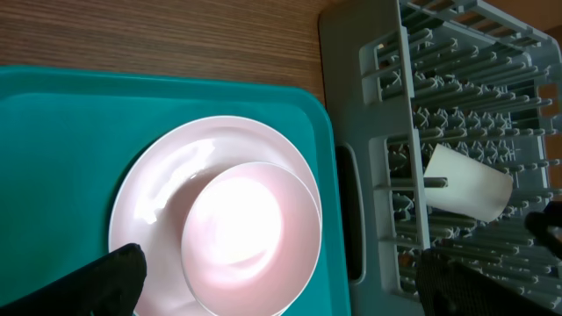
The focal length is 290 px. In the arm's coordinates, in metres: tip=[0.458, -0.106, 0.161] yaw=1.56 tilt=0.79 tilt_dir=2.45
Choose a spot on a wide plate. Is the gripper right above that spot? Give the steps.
Wide plate: pixel (140, 202)
Where the gripper would land: (189, 226)
Gap right in the picture: about -0.026 m
Gap up in the picture: about 0.016 m
Picture right, in the arm's axes = (cos(yaw), sin(yaw)) = (cos(1.56), sin(1.56)) = (0.011, 1.000)
Picture up, in the arm's axes = (-sin(yaw), cos(yaw)) = (-1.000, 0.011)
Move = gap right * picture right + gap up * picture up = -0.026 * (0.011, 1.000) + 0.016 * (-1.000, 0.011) = (-0.016, -0.026) m
Target = tip + move = (0.458, -0.106) + (-0.016, -0.026) = (0.442, -0.132) m
Distance to move = sqrt((-0.016)^2 + (-0.026)^2) = 0.031 m
Lined up (within 0.02 m)? 0.031 >= 0.02, so no
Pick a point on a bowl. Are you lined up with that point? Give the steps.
Bowl: pixel (250, 237)
Where the gripper would land: (189, 226)
Gap right in the picture: about 0.067 m
Gap up in the picture: about -0.016 m
Picture right, in the arm's axes = (cos(yaw), sin(yaw)) = (cos(1.56), sin(1.56)) = (0.011, 1.000)
Picture up, in the arm's axes = (-sin(yaw), cos(yaw)) = (-1.000, 0.011)
Move = gap right * picture right + gap up * picture up = 0.067 * (0.011, 1.000) + (-0.016) * (-1.000, 0.011) = (0.017, 0.067) m
Target = tip + move = (0.458, -0.106) + (0.017, 0.067) = (0.475, -0.039) m
Distance to move = sqrt(0.017^2 + 0.067^2) = 0.069 m
Lined up (within 0.02 m)? 0.069 >= 0.02, so no
